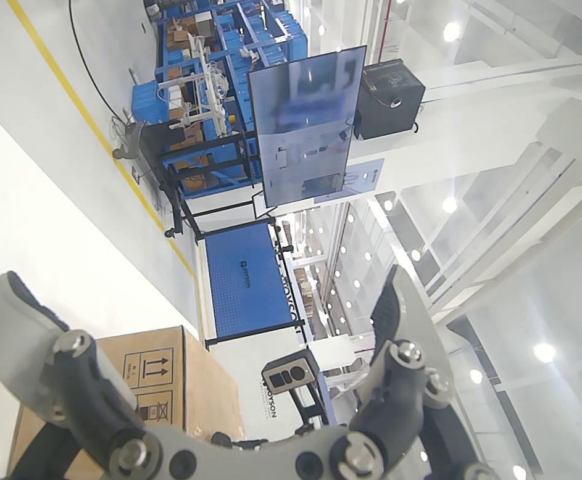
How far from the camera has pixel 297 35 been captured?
389.0 cm

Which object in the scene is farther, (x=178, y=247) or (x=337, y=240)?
(x=337, y=240)

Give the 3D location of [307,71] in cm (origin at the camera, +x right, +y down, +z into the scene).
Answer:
(11.2, -114.6, 208.8)

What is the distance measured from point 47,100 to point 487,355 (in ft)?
20.255

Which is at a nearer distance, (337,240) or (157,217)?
(157,217)

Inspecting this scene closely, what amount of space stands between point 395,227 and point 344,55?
4151 mm

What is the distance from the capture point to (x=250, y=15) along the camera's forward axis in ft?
13.708

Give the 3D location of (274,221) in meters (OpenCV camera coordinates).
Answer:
(-0.226, -0.241, 3.987)

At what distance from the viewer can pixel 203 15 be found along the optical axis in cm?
401.3

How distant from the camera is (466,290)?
4.906 meters

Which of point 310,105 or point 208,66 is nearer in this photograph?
point 310,105

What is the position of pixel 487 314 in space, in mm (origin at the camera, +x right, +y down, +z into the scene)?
(3082, 1169, 4915)

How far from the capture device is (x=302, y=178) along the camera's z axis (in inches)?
115.10

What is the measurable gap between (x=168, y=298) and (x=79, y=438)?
2613 millimetres

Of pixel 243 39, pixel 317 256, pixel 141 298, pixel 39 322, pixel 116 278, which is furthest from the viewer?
pixel 317 256

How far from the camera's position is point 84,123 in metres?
1.676

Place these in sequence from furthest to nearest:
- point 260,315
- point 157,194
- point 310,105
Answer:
1. point 260,315
2. point 157,194
3. point 310,105

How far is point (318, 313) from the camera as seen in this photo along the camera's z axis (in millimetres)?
5776

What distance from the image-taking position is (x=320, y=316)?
226.56 inches

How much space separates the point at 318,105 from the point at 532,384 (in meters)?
4.848

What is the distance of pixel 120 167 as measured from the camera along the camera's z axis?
6.787ft

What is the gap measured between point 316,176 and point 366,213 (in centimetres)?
314.5

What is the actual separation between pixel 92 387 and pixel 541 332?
5.498m
